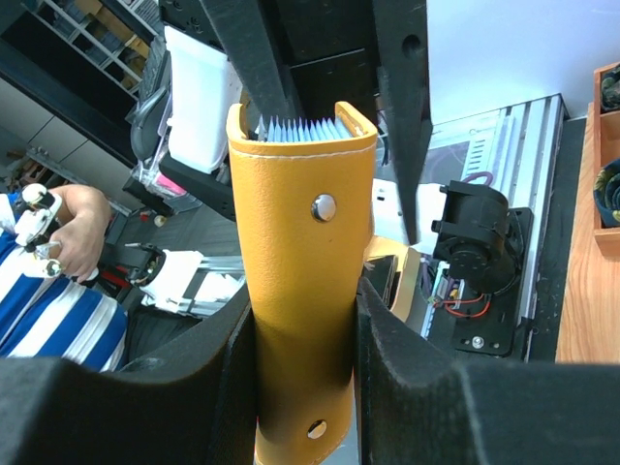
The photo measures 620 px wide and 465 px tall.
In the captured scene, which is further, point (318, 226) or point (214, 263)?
point (214, 263)

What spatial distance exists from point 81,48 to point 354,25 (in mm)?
4657

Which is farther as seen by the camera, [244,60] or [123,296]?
[123,296]

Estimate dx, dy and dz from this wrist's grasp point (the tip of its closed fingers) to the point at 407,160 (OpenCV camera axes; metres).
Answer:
(0.040, -0.049, 0.023)

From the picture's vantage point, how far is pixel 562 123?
0.596 m

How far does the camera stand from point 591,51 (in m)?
0.534

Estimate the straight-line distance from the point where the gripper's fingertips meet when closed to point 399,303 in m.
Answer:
0.418

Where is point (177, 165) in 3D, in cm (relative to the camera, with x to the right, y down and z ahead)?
(-13.9, -7.1, 44.5)

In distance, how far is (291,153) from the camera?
8.6cm

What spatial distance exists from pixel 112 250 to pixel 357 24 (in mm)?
974

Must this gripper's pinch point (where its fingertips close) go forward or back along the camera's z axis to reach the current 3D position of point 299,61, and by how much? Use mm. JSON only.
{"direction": "forward", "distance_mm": 28}

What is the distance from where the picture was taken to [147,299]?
1.039 m

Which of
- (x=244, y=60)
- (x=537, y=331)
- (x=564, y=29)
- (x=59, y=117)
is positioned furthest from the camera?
(x=59, y=117)

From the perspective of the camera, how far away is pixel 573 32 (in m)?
0.524

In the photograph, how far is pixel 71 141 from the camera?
152.98 inches

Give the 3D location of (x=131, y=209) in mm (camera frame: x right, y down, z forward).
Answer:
(-1866, -239, 4443)

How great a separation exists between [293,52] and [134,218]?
15.670ft

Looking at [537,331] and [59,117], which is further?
[59,117]

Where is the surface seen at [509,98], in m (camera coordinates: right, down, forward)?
(0.318, -0.214, 0.647)

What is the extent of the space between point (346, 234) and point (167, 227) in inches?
157.37

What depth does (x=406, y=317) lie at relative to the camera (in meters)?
0.548

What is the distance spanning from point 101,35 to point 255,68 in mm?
4647

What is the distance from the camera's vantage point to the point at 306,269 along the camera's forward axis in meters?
0.098

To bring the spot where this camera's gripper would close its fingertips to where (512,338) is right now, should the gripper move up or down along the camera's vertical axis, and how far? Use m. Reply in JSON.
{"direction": "down", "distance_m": 0.099}

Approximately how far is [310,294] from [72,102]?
4.368m

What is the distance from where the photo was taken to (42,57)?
3.680 meters

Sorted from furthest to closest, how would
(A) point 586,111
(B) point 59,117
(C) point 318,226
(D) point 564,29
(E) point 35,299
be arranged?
(B) point 59,117 → (E) point 35,299 → (A) point 586,111 → (D) point 564,29 → (C) point 318,226
